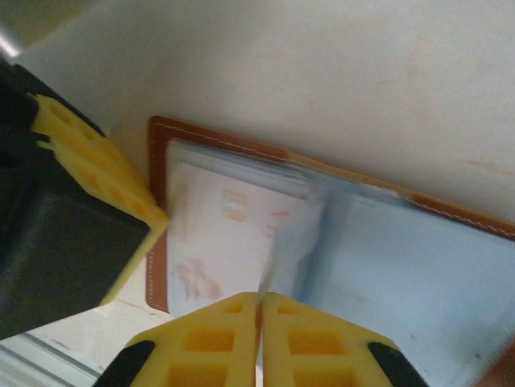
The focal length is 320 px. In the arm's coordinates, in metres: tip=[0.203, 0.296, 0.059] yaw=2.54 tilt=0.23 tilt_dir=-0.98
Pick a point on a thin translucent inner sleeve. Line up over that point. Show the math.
Thin translucent inner sleeve: at (294, 238)
Going straight down, the gripper lands at: (280, 243)
Offset right in the picture ≈ 0.006 m
Offset up in the picture ≈ 0.003 m
Picture right, in the arm's axes = (cos(yaw), sin(yaw)) = (cos(2.54), sin(2.54)) = (-0.824, 0.566)
Picture up, in the arm's axes = (-sin(yaw), cos(yaw)) = (-0.566, -0.824)
Move = offset right * picture right + offset up * picture up = 0.006 * (-0.824, 0.566) + 0.003 * (-0.566, -0.824) = (-0.007, 0.001) m
New position = tip + move = (0.203, 0.296) + (-0.007, 0.001) = (0.196, 0.297) m
Distance to move = sqrt((-0.007)^2 + 0.001^2) = 0.007 m
Lined up before the move (within 0.02 m)? 0.007 < 0.02, so yes
